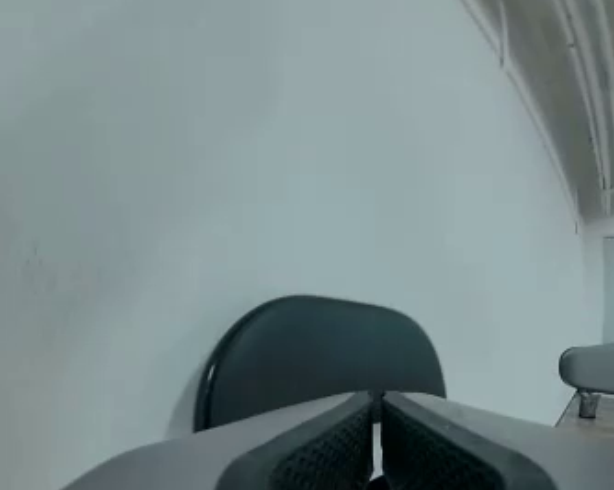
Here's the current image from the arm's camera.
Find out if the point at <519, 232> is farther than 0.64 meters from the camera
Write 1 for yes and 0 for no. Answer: 1
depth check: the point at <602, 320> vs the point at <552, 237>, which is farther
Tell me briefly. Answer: Looks like the point at <602, 320>.
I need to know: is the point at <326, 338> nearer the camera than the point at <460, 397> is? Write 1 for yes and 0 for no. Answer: 1
